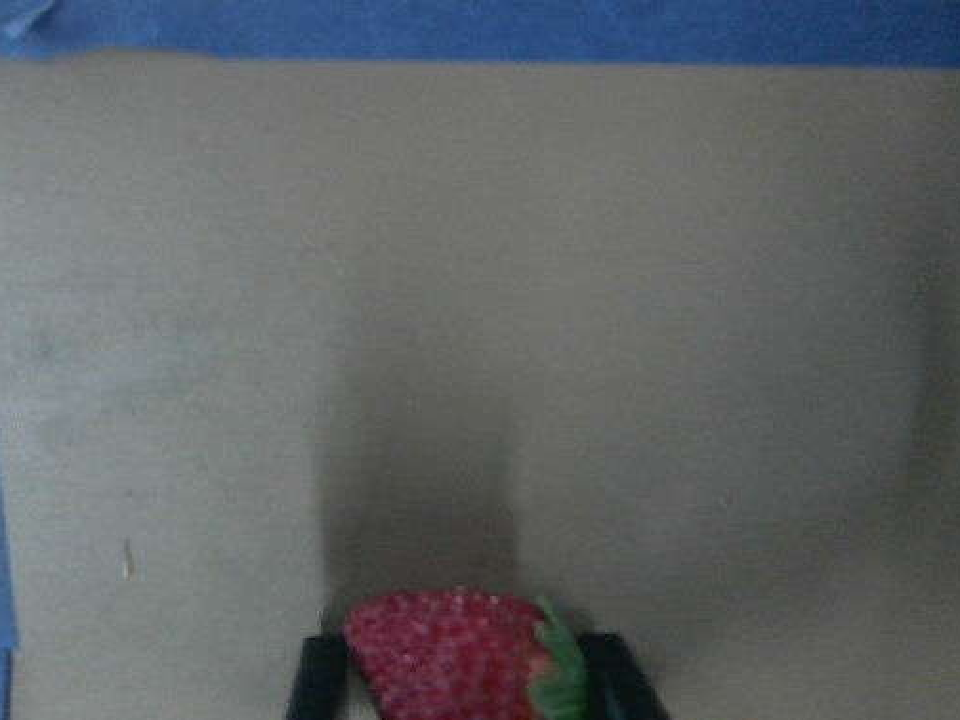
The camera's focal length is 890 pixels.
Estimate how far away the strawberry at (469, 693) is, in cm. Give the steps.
Actual size ≈ 3.3 cm
Opposite edges: (367, 680), (585, 709)
Apparent size = sqrt((585 - 367)^2 + (709 - 680)^2) = 220 px
Distance = focal length * actual size / apparent size = 890 * 3.3 / 220 = 13.3 cm
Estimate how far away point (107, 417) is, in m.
0.14
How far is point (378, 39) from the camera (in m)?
0.13
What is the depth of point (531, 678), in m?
0.13
